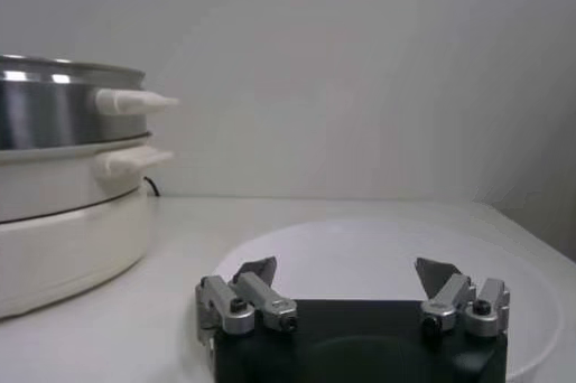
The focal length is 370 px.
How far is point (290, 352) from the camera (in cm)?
13.0
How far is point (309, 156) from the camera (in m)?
0.73
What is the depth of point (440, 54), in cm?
68.9
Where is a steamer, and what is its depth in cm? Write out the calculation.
Position in the image: (53, 183)
Edges: (72, 62), (72, 296)
Apparent size = 296 - 62 = 234 px
Actual size ≈ 21.9 cm
Depth = focal length * actual size / apparent size = 370 * 21.9 / 234 = 34.6 cm
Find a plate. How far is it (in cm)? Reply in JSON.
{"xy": [360, 245], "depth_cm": 48.4}
